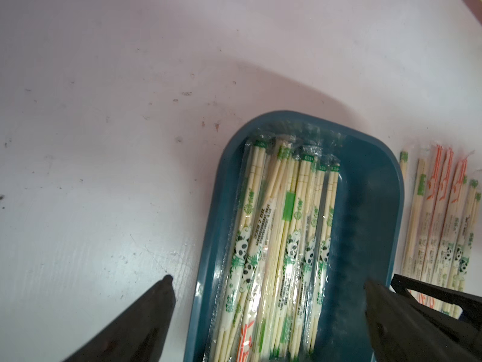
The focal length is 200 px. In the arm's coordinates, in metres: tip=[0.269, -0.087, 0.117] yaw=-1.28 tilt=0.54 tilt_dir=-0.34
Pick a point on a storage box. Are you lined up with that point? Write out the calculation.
Storage box: at (370, 204)
Going straight down, the gripper lands at: (231, 234)
Offset right in the image ≈ 0.126 m
Offset up in the image ≈ 0.023 m
Image right, in the arm's axes = (cos(yaw), sin(yaw)) = (cos(-1.28), sin(-1.28)) = (0.287, -0.958)
Image up, in the arm's axes = (-sin(yaw), cos(yaw)) = (0.958, 0.287)
Move = offset right × image right + offset up × image up = 0.126 × (0.287, -0.958) + 0.023 × (0.958, 0.287) = (0.058, -0.114) m
Goal = tip + move = (0.269, -0.087) + (0.058, -0.114) = (0.327, -0.201) m
Length of the move = √(0.058² + (-0.114)²) = 0.128 m
Lined up (within 0.02 m)? 0.128 ≥ 0.02, so no
